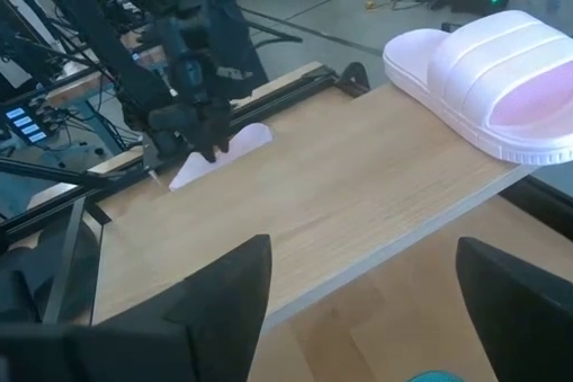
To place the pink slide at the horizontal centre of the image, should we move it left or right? Left.
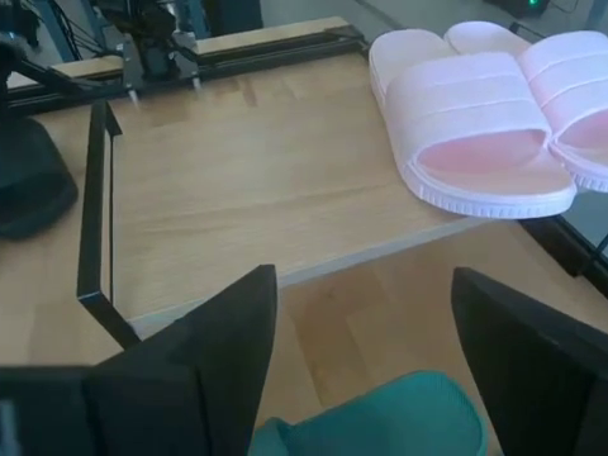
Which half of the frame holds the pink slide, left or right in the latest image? Right.
